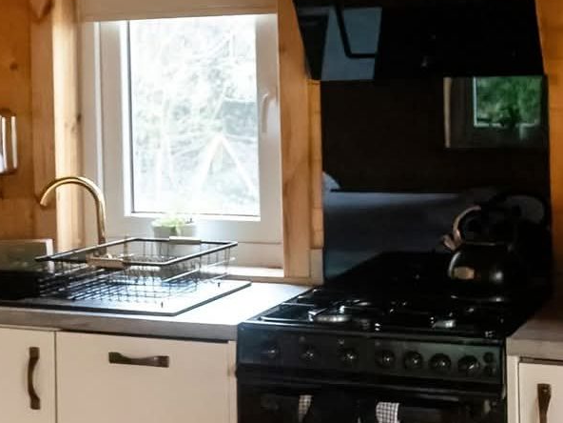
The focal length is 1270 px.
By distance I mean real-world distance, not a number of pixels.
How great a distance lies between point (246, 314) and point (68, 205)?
0.98 meters

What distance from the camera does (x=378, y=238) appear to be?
3.23 metres

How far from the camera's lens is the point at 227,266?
346cm

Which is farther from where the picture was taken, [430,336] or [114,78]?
[114,78]

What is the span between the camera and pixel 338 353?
102 inches

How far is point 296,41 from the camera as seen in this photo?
130 inches

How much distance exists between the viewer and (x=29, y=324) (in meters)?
2.94

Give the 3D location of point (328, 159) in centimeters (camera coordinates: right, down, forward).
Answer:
(12, -13, 328)

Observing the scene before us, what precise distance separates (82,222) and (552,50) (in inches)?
56.9

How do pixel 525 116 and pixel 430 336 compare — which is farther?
pixel 525 116

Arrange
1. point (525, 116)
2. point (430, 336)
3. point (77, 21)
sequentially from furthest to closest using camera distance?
1. point (77, 21)
2. point (525, 116)
3. point (430, 336)

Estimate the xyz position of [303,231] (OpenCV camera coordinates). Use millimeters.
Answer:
(58, 53, 3304)

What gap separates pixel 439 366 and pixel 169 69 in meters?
1.47

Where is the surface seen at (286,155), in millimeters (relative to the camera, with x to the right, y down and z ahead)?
(13, -144, 3306)

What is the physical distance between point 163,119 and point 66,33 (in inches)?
14.4

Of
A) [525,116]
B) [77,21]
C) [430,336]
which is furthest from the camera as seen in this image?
[77,21]

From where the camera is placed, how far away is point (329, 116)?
3.27 metres

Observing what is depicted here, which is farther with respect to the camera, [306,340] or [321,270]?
[321,270]

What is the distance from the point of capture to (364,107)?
3.23 m

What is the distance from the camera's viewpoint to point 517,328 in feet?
8.53

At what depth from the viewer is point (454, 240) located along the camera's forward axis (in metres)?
3.08

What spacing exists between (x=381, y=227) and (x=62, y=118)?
1.00 m

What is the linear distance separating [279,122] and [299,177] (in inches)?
7.6
